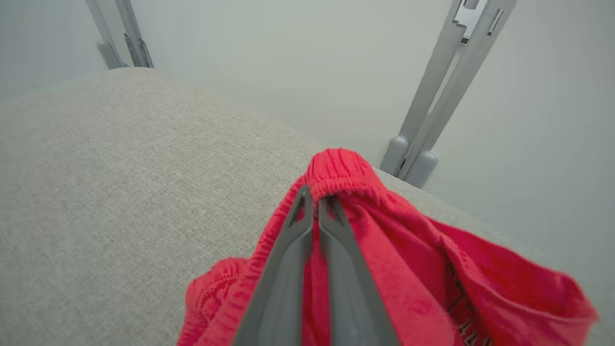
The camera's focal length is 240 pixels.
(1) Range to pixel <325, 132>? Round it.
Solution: approximately 25in
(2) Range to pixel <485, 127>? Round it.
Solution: approximately 16in
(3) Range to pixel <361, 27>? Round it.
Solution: approximately 18in
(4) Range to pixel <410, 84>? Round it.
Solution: approximately 18in
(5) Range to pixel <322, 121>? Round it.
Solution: approximately 24in
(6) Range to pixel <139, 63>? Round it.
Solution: approximately 36in
